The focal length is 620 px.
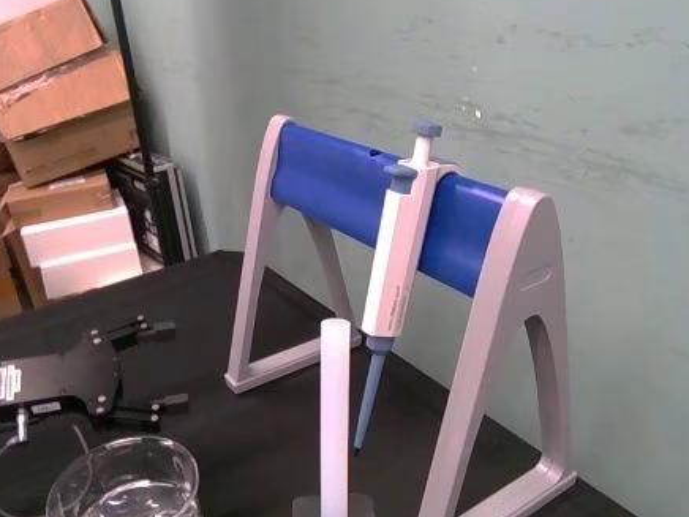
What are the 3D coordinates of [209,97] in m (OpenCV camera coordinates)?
(-0.329, -0.391, 1.508)

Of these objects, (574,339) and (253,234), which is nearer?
(253,234)

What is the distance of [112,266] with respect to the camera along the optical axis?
5.880ft

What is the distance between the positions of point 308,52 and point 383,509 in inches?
33.49

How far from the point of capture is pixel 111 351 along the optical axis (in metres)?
0.49

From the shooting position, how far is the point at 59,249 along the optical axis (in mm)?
1709

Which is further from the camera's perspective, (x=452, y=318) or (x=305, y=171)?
(x=452, y=318)

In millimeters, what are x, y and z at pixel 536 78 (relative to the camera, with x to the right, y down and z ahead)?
(226, -213, 768)

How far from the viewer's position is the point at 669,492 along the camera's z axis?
794 millimetres

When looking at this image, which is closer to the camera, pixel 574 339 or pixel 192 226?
pixel 574 339

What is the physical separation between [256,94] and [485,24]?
24.80 inches

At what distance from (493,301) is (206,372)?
0.40 m

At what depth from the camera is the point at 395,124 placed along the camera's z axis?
0.99m

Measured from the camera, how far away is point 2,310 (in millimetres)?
2141

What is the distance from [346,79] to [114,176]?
111.7cm

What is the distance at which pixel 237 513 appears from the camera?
0.50 meters

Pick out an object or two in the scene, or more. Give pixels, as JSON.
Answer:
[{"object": "rod", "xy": [332, 424]}]

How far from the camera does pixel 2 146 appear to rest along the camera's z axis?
1.93m
